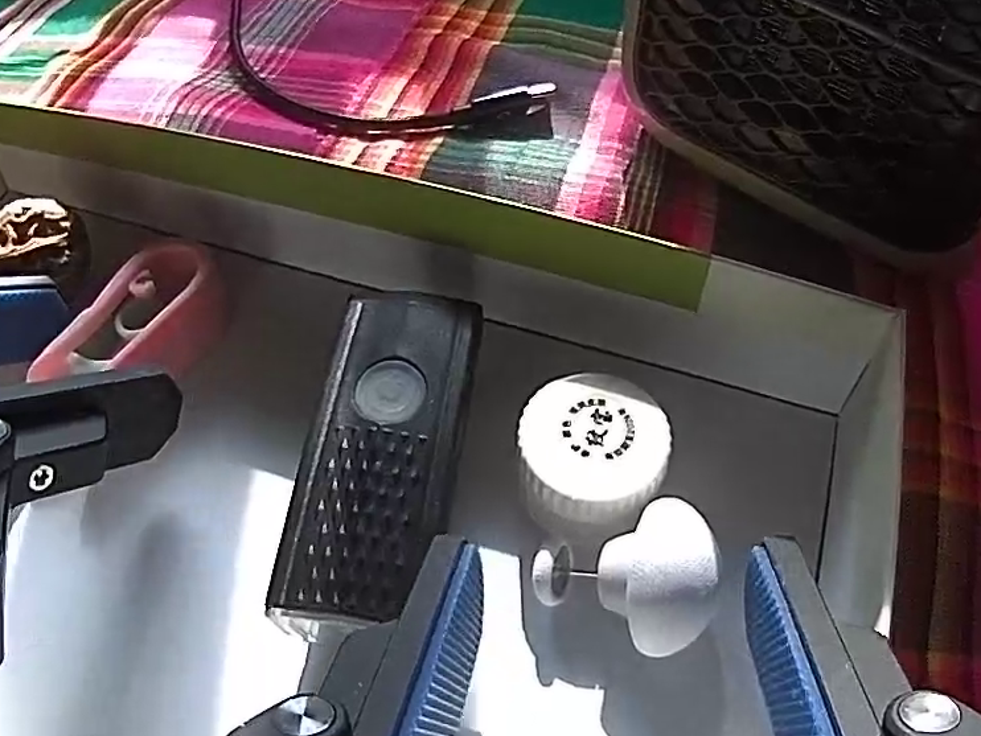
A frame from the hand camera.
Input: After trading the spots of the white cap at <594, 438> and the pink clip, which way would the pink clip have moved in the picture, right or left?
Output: right
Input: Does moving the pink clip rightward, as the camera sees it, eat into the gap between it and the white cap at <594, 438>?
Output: yes
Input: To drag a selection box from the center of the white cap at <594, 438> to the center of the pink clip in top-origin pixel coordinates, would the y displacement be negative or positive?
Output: negative
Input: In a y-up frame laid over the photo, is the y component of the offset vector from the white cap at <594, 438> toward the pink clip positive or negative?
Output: positive
